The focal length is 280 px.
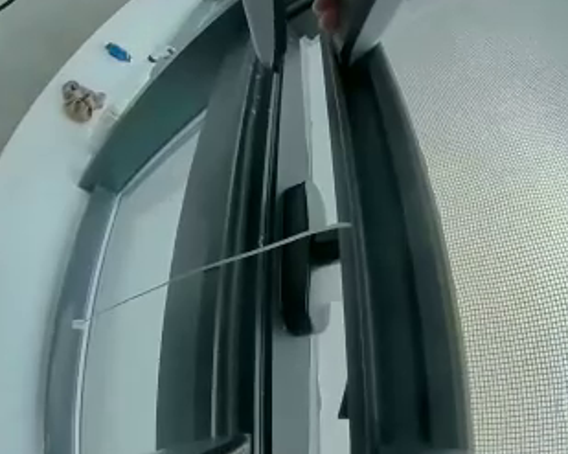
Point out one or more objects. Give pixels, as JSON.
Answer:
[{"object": "dark pull handle", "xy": [298, 274]}, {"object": "bar", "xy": [306, 385]}]

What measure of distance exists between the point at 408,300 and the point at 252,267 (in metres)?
0.095

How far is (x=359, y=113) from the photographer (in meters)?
0.166

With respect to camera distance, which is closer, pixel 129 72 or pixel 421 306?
pixel 421 306

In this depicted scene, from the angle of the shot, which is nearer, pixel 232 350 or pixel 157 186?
pixel 232 350

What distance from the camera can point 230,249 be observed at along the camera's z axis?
7.00 inches

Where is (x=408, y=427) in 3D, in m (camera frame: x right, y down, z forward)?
(0.051, 0.079, 0.085)

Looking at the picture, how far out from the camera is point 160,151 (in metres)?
0.617

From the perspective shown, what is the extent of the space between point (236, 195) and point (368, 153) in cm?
9.6

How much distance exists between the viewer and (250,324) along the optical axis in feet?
0.491

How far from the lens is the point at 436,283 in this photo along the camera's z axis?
105mm

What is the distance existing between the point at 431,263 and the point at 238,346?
110 mm

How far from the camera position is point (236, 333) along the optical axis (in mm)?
149

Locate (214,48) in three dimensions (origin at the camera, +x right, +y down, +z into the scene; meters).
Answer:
(-0.117, -0.302, 0.450)

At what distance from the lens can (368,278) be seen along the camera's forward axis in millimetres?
120

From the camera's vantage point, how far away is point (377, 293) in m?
0.116

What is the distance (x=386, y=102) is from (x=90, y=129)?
2.740 feet

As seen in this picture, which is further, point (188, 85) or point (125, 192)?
point (125, 192)
